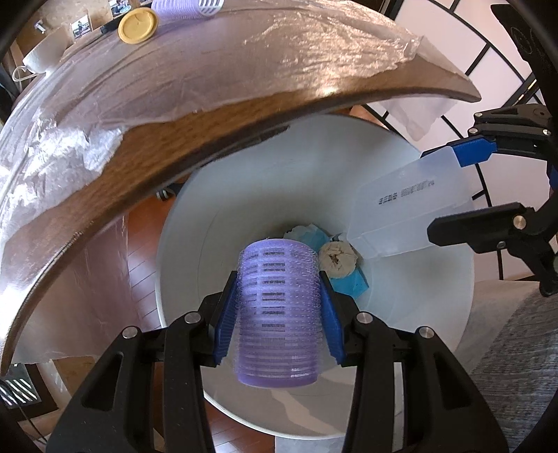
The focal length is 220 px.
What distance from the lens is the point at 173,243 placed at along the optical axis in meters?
0.155

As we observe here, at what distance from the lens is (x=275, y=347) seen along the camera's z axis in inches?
3.41

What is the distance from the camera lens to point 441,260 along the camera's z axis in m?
0.190

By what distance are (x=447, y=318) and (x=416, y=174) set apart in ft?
0.533

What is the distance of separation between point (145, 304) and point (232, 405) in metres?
0.883

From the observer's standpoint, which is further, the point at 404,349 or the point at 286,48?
the point at 286,48

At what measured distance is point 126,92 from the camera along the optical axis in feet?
0.241

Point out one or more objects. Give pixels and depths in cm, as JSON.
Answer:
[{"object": "purple roller", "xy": [277, 313], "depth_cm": 9.4}, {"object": "white bin", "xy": [181, 244], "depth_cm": 16.2}]

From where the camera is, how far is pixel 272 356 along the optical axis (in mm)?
85

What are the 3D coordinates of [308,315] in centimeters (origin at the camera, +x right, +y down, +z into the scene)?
(1.5, 4.1, 9.6)

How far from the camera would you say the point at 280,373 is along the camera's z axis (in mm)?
82

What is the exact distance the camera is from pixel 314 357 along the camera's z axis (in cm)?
8.7

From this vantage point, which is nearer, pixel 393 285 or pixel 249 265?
pixel 249 265

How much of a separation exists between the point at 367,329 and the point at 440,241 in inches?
2.42

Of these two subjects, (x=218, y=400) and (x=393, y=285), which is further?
(x=393, y=285)

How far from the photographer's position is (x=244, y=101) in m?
0.078

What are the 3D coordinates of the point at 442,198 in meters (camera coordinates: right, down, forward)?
(0.084, -0.015, 0.084)

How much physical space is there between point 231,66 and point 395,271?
11.16 inches
